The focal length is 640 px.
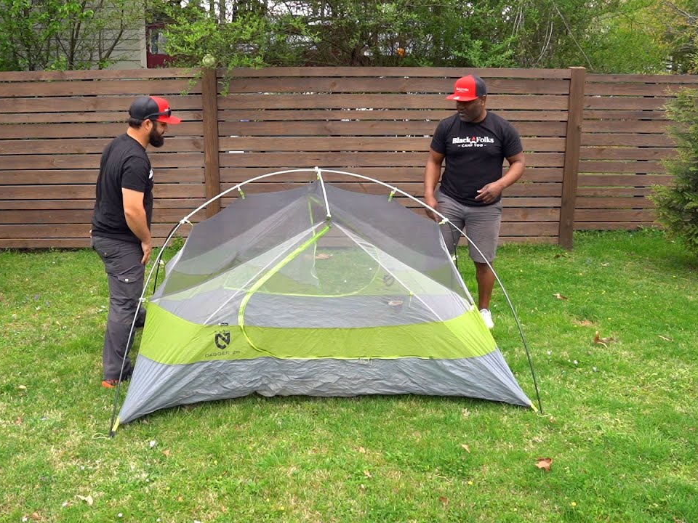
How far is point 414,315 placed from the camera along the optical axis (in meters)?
3.58

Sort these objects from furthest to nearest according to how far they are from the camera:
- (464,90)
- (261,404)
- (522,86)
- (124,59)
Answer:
(124,59)
(522,86)
(464,90)
(261,404)

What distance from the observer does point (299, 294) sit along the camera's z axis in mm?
3611

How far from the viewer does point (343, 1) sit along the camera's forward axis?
6.92m

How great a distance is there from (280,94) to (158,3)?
5.62 feet

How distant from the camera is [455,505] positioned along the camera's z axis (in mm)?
2776

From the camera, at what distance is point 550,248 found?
692 cm

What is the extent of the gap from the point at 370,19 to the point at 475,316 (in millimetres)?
4433

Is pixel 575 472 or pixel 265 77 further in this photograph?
pixel 265 77

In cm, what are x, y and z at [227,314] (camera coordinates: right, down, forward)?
(-66, 29, 346)

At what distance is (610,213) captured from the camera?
23.8ft

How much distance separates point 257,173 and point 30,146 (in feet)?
7.60

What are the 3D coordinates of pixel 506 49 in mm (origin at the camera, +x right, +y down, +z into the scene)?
(1945, -2628, 8050)

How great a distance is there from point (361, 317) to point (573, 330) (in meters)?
1.98

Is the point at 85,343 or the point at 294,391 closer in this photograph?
the point at 294,391

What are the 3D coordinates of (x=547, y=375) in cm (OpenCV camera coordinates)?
(122, 71, 401)

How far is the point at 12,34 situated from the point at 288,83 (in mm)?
3418

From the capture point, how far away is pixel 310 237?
3.66 meters

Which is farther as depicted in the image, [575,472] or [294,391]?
[294,391]

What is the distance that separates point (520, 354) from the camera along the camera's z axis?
4.29 metres

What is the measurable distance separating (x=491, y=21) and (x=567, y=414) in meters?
5.61

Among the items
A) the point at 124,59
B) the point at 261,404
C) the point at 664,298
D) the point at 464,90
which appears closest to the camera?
the point at 261,404

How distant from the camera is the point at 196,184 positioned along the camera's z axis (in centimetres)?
648
